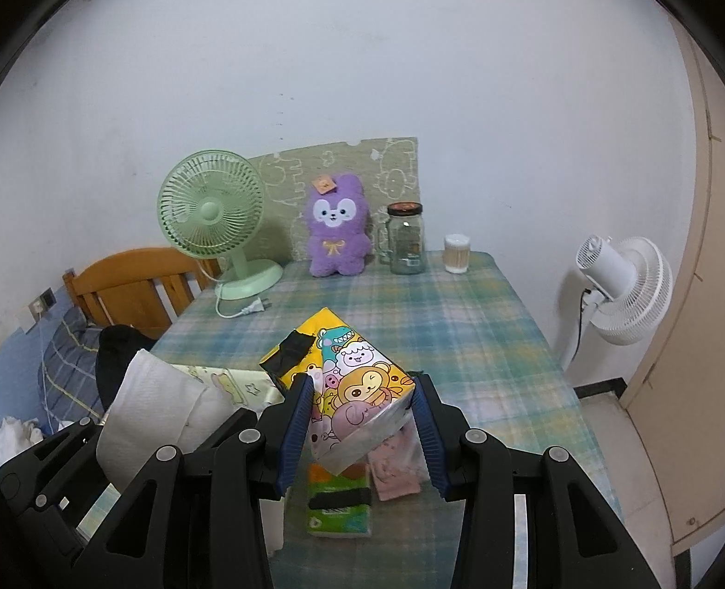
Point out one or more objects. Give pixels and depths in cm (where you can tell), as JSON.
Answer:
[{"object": "green tissue pack", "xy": [339, 505], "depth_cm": 19.5}, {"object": "white fan", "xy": [628, 288]}, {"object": "green desk fan", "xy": [211, 213], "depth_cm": 44.8}, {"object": "pink pack", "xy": [394, 473], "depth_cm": 22.7}, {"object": "purple plush toy", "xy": [337, 222], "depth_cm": 57.4}, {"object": "cotton swab tub", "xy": [457, 252], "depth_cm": 55.6}]

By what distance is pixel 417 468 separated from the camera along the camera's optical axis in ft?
0.752

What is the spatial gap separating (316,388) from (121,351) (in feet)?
3.065

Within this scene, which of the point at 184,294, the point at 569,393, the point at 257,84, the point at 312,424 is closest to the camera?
the point at 312,424

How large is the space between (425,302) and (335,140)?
404 mm

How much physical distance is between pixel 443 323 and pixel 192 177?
50.8 centimetres

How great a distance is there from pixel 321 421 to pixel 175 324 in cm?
56.7

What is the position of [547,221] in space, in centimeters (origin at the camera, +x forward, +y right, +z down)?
(61.2, 48.0, -19.7)

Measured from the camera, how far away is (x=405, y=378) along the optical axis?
114 millimetres

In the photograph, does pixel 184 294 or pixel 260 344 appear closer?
pixel 260 344

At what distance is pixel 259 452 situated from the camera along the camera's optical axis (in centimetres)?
7.1

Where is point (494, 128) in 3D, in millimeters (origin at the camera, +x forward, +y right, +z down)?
(519, 299, -383)

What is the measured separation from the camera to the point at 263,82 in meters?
0.492

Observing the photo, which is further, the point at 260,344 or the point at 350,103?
the point at 350,103

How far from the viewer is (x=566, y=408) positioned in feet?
0.854

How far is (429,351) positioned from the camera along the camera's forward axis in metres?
0.387

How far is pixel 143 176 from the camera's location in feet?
1.956

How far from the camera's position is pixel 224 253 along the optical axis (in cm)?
51.8
